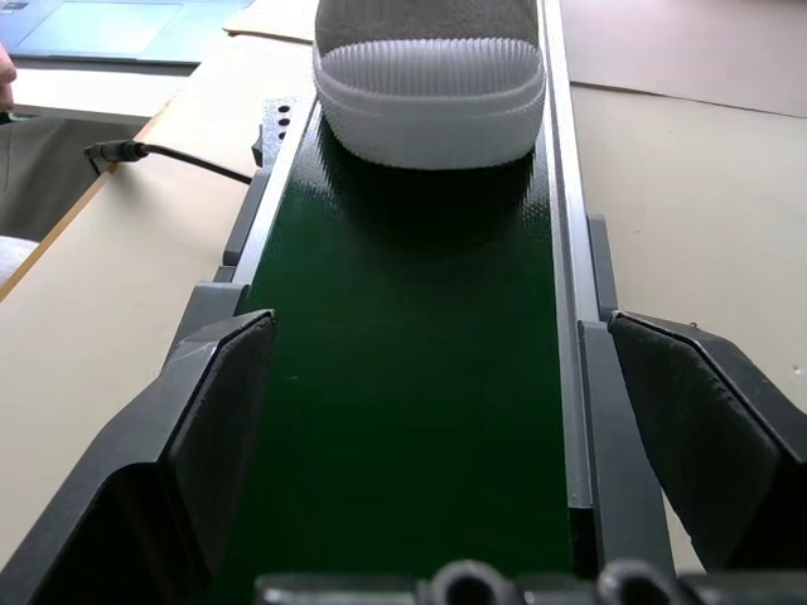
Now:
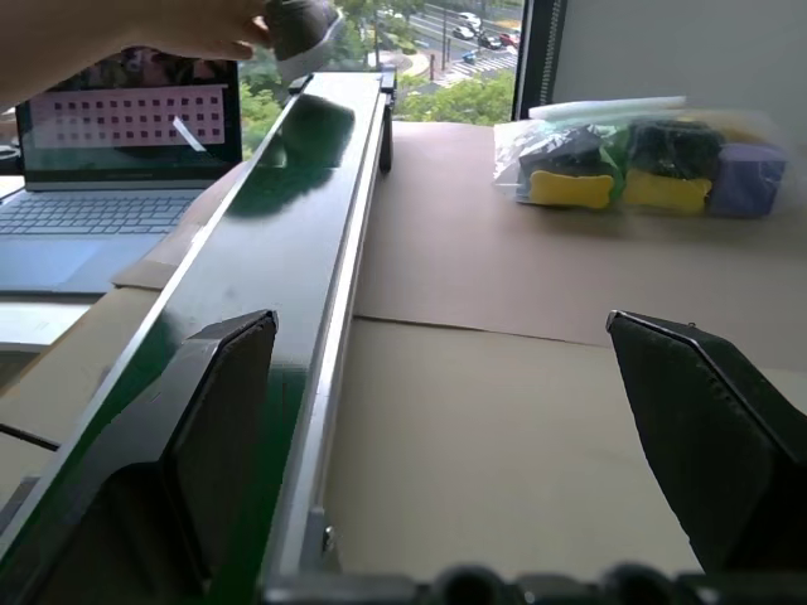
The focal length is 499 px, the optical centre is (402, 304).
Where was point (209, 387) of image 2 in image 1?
on the gripper
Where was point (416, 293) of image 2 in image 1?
[580, 54]
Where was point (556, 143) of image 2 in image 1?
out of view
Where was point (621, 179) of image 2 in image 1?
out of view
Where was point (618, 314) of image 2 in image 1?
on the gripper
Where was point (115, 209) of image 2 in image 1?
out of view
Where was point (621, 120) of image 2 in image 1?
out of view
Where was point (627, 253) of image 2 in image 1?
out of view
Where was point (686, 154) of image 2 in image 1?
out of view
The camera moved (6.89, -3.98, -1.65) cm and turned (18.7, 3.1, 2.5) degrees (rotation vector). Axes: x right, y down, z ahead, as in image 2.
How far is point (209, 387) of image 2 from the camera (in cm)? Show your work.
Same point in image 1: it moves with the camera, so can't triangulate
Estimated depth ≈ 7.0 cm
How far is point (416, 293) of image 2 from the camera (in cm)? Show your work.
Same point in image 1: (580, 54)
Lens distortion: small
With the camera's turn undone = (580, 54) rotated by (-18.7, -3.1, -2.5) degrees = (528, 231)
Disparity in x = 528 − 416 = 112 px
Pixels from centre = 528 − 402 = 126 px
Depth = (focal length × move right − pixels from centre × move ahead) ÷ disparity = (499 × 6.89 − 126 × (-1.65)) ÷ 112 = (3438.11 − (-207.9)) ÷ 112 = 3646.01 ÷ 112 = 32.6 cm
